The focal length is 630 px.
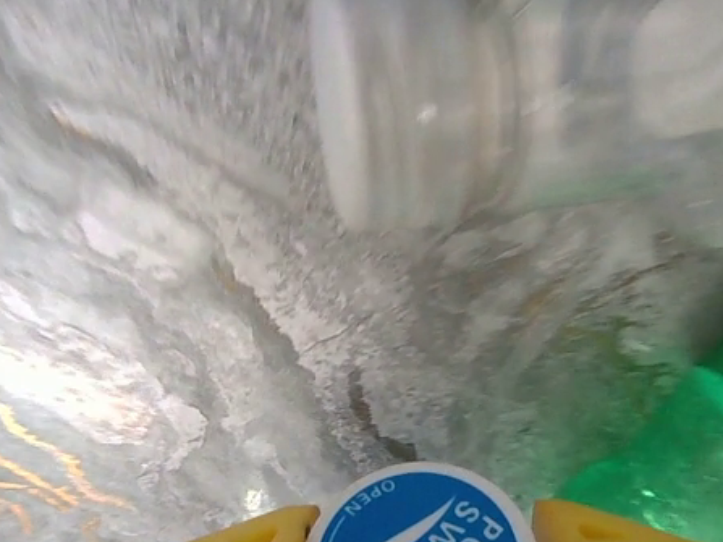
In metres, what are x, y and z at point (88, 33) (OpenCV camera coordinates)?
(-0.047, -0.041, 0.115)

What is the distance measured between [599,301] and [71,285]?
0.12 m

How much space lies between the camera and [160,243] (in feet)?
0.43

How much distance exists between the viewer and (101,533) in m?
0.15

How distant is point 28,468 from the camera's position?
140 millimetres

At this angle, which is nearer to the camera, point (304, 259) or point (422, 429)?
point (304, 259)

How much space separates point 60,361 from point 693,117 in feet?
0.41

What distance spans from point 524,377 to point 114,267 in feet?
0.33

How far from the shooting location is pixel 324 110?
97 millimetres

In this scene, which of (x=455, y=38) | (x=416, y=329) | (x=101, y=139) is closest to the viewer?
(x=455, y=38)

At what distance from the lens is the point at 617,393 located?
166mm

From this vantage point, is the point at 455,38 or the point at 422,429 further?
the point at 422,429

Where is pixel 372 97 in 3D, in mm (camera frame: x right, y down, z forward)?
(2, -23, 85)

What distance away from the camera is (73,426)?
13.9 centimetres

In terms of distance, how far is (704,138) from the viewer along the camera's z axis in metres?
0.09

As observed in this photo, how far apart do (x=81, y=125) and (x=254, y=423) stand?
72 millimetres

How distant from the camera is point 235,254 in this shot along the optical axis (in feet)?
0.44

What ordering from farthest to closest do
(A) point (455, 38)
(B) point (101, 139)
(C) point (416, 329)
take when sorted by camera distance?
(C) point (416, 329) > (B) point (101, 139) > (A) point (455, 38)

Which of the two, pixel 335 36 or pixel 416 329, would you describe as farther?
pixel 416 329

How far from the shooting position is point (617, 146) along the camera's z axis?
0.10m

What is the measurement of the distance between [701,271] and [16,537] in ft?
0.58

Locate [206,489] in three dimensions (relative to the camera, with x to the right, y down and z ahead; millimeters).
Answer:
(-36, 52, 151)

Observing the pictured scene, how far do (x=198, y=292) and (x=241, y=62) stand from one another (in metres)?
0.05
